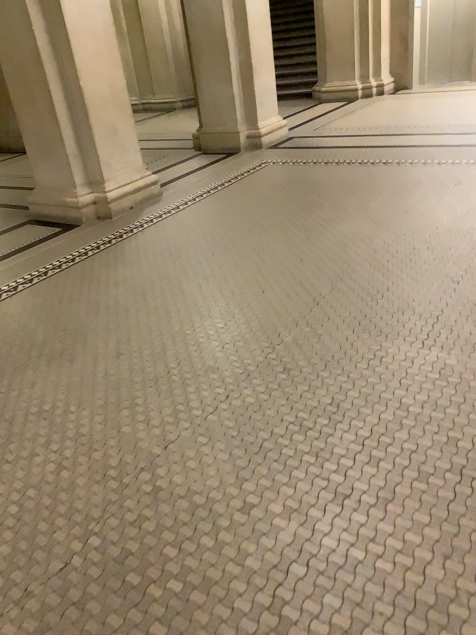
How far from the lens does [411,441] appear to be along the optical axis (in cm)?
180

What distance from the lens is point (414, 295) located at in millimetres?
2729

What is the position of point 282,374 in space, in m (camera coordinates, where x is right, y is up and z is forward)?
(0.20, -0.28, 2.27)

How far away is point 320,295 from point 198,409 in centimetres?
109

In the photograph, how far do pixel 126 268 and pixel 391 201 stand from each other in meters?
2.16

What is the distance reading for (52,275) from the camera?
12.2ft

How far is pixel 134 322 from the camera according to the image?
2.88m

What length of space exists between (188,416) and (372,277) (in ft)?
4.77

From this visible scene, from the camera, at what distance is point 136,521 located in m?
1.65

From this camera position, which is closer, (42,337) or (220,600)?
(220,600)

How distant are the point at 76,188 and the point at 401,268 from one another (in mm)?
3055

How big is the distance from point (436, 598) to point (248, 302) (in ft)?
6.00

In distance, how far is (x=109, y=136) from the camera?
4.66 meters

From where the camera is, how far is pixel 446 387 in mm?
2027

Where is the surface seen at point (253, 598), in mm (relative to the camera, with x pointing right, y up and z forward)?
(42, -754, 1378)

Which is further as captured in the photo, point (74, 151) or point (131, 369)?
point (74, 151)

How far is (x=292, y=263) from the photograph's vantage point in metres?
3.34

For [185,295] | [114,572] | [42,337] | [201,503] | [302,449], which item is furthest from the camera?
[185,295]

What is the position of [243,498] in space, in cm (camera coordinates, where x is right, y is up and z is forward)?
(2, -60, 168)

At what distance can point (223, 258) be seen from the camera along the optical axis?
3.57 metres

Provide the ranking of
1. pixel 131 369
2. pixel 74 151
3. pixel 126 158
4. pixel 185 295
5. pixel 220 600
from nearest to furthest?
pixel 220 600
pixel 131 369
pixel 185 295
pixel 74 151
pixel 126 158

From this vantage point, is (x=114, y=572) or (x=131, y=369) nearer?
(x=114, y=572)

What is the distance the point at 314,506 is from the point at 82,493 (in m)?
0.79
